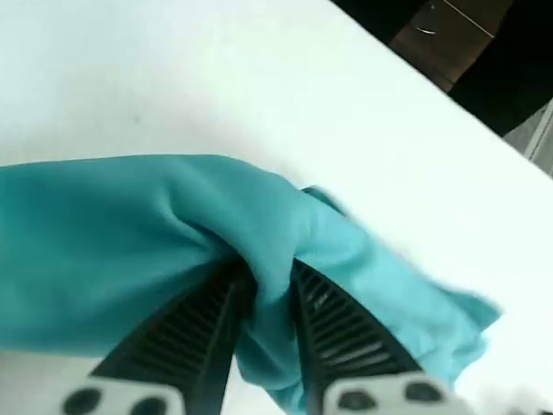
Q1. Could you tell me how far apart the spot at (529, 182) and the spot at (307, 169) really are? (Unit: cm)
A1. 16.5 centimeters.

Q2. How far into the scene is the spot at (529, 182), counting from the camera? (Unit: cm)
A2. 28.8 centimeters.

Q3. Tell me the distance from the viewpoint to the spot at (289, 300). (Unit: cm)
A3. 13.0 centimeters.

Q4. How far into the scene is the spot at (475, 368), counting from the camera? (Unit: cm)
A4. 24.0 centimeters.

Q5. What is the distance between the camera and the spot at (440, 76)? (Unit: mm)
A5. 1147 millimeters.

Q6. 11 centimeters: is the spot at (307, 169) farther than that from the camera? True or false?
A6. True.

